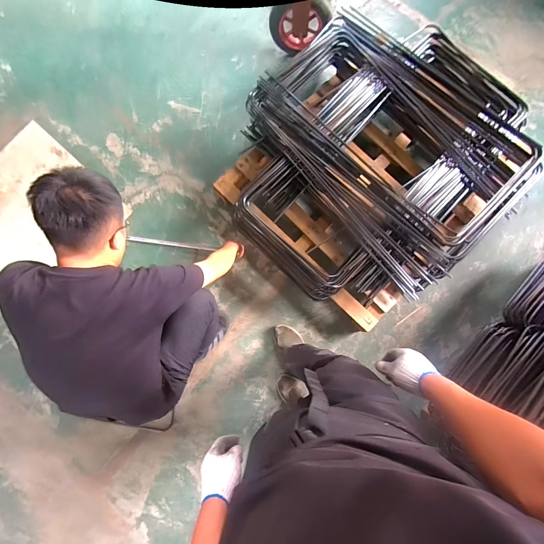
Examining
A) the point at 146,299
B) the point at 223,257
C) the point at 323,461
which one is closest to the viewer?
the point at 323,461

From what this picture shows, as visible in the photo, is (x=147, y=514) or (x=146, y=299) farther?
(x=147, y=514)

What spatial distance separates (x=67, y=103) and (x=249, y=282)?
1360 millimetres

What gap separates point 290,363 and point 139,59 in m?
1.753

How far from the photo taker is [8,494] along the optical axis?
1278mm

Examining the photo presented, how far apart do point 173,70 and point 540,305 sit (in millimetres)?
2034

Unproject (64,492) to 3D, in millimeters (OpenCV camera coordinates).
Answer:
(-956, 1025, 1300)

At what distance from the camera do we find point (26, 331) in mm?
715

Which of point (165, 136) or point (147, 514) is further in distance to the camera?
point (165, 136)

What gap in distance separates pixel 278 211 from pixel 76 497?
1.629m

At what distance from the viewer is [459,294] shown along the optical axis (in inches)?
55.09

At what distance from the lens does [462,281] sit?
139.9cm

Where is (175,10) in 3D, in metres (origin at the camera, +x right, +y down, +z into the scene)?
(-0.514, -1.393, 1.567)

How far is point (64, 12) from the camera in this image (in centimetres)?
158.3

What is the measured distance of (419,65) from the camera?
1.225 m

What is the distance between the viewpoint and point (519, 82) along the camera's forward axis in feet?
4.592

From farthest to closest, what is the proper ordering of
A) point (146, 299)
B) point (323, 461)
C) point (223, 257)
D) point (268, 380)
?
point (268, 380) → point (223, 257) → point (146, 299) → point (323, 461)

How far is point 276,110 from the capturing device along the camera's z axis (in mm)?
1255

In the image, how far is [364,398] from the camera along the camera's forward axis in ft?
1.657

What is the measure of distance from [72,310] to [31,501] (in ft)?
4.175

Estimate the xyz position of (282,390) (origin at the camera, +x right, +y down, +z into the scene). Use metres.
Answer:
(0.053, 0.565, 1.309)

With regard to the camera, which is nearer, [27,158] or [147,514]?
[147,514]

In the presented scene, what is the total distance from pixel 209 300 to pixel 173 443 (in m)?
0.820
